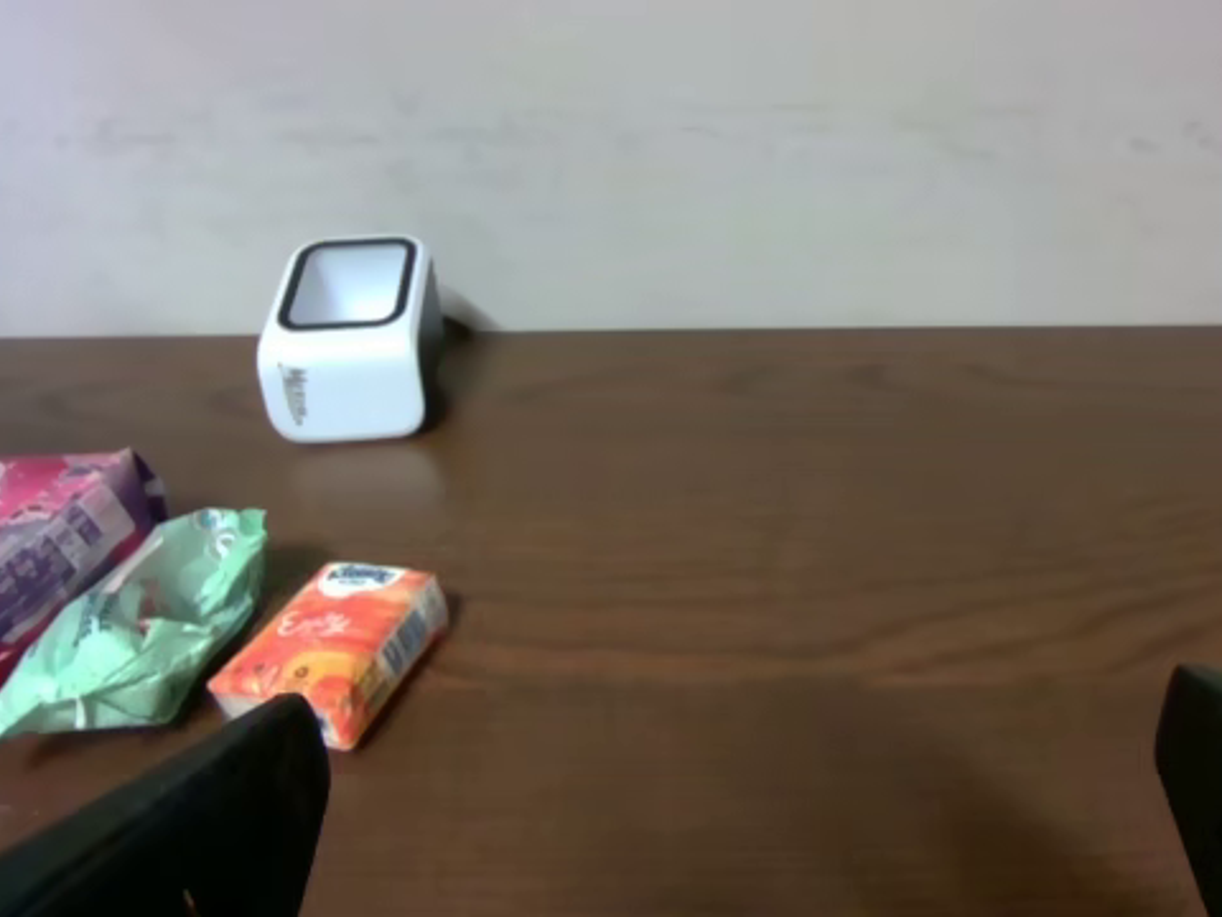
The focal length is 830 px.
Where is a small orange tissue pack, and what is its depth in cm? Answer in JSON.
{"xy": [332, 653], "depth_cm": 29.5}
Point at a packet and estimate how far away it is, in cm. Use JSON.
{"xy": [105, 676], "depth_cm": 27.9}
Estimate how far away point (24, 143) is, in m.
0.555
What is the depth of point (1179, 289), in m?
0.607
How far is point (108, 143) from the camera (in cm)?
55.4
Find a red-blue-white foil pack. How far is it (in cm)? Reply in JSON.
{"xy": [31, 520], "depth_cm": 32.0}
